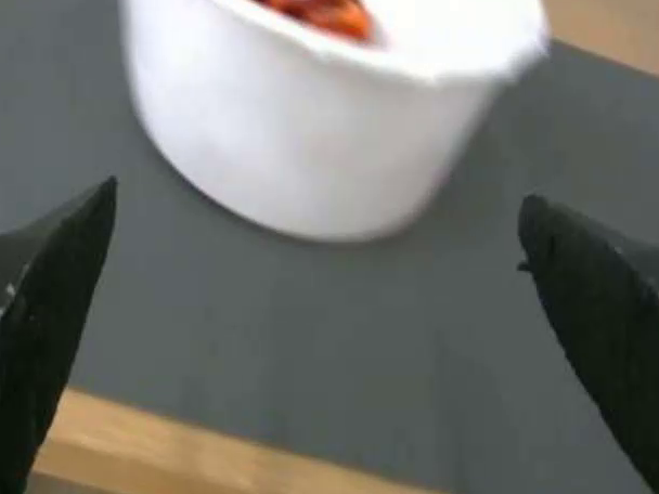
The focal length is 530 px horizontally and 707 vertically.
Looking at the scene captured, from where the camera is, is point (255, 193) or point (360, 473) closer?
point (360, 473)

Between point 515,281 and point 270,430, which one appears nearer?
point 270,430

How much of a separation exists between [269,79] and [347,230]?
0.076 m

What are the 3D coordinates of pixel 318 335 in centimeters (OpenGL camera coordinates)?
(-0.6, -2.9, -23.2)

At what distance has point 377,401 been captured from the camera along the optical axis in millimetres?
223

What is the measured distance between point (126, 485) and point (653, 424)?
163 mm

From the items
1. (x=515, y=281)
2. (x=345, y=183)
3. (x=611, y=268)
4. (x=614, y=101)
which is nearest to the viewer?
(x=611, y=268)

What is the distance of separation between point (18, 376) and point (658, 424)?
0.106m

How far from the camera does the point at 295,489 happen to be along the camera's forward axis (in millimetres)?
192

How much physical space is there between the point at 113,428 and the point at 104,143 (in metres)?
0.121

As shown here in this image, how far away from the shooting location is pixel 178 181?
256 millimetres

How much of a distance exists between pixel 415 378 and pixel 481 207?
11.9 cm

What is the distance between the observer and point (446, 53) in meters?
0.323

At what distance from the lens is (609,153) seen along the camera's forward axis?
413mm

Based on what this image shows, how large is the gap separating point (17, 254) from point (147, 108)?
0.585 feet

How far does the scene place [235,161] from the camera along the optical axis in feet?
0.748

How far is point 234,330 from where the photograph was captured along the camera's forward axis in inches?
8.64

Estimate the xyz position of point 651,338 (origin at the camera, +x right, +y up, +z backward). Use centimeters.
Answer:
(5.4, -1.1, -9.4)

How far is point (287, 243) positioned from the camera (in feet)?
0.842

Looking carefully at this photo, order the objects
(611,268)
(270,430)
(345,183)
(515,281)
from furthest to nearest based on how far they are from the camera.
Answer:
(515,281) > (345,183) > (270,430) > (611,268)

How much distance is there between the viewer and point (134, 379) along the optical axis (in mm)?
193

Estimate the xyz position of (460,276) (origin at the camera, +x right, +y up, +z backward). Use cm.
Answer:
(6.7, -1.1, -28.2)
